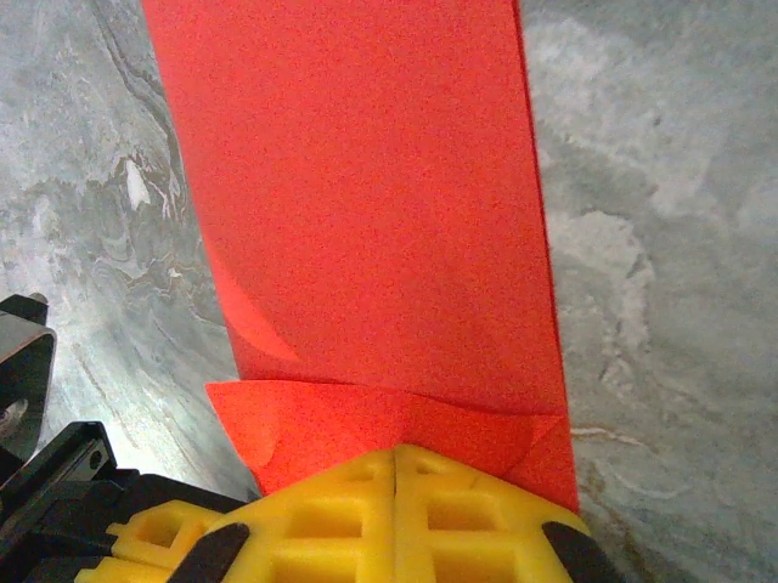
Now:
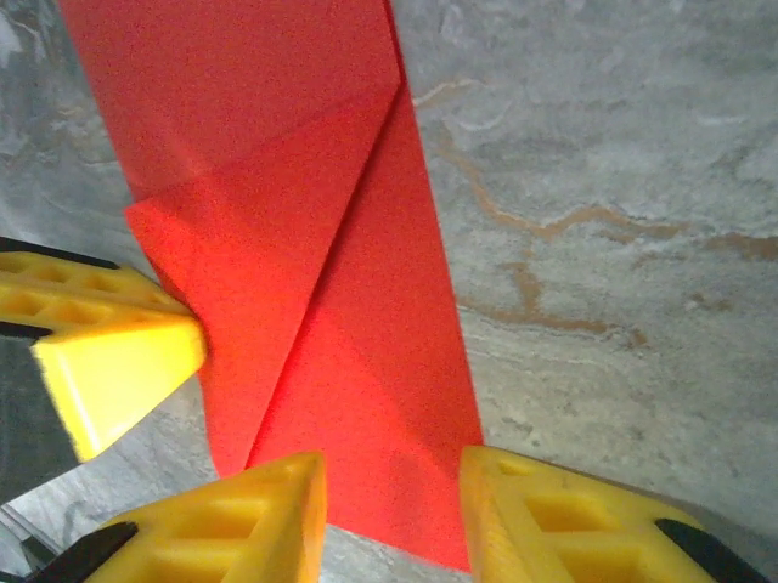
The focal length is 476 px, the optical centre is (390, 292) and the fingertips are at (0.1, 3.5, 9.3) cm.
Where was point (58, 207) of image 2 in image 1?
[167, 336]
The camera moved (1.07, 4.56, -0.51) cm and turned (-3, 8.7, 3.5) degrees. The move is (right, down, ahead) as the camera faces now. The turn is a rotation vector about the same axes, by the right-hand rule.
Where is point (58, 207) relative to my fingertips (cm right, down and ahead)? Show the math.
In image 1: (167, 336)
Lens distortion: small
Without the rotation = (167, 336) rotated by (3, -8.7, -3.5) degrees = (75, 331)
Parallax in y = 331 - 207 = 124 px
Pixels from centre = 331 - 292 = 39 px
Depth = (focal length · move down - pixels from centre · move ahead) / parallax = (476 · 4.56 - 39 · (-0.51)) / 124 = (2170.56 - (-19.89)) / 124 = 2190.45 / 124 = 17.7 cm
Right of the camera ≈ -12.5 cm
Down from the camera ≈ -3.2 cm
Offset = (right, down, depth) - fingertips = (-12.5, -3.2, 17.7) - (0.1, 3.5, 9.3) = (-12.6, -6.7, 8.4) cm
Would closing now pinch that exact spot? no
